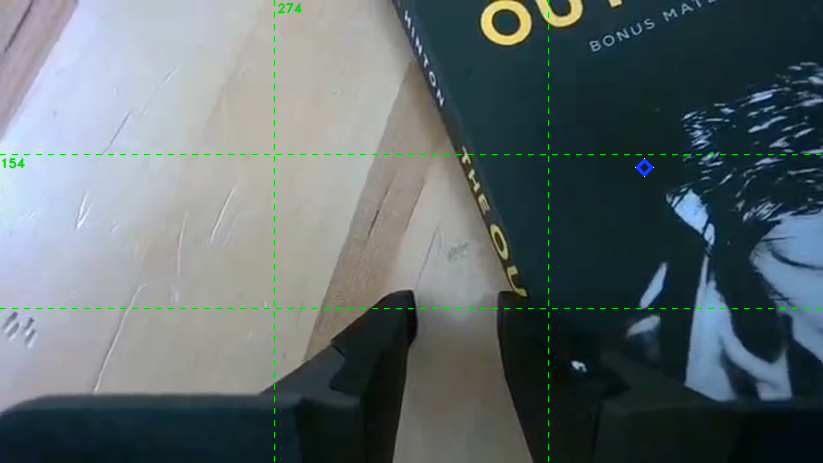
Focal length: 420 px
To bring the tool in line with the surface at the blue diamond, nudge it right.
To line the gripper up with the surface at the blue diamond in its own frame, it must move 4 centimeters up.
